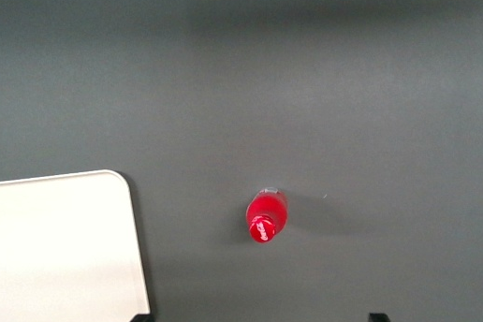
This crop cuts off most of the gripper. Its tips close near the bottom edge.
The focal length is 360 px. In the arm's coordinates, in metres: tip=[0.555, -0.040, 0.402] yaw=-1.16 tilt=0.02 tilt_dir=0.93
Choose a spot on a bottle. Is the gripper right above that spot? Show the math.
Bottle: at (267, 210)
Spot straight below the gripper: (274, 218)
Offset right in the picture ≈ -0.009 m
Offset up in the picture ≈ 0.008 m
Picture right, in the arm's axes = (cos(yaw), sin(yaw)) = (cos(-1.16), sin(-1.16)) = (0.399, -0.917)
Picture up, in the arm's axes = (-sin(yaw), cos(yaw)) = (0.917, 0.399)
Move = offset right × picture right + offset up × picture up = -0.009 × (0.399, -0.917) + 0.008 × (0.917, 0.399) = (0.004, 0.011) m
Goal = tip + move = (0.555, -0.040) + (0.004, 0.011) = (0.559, -0.029) m
Distance to move = √(0.004² + 0.011²) = 0.012 m
Lined up (within 0.02 m)? 0.012 < 0.02, so yes
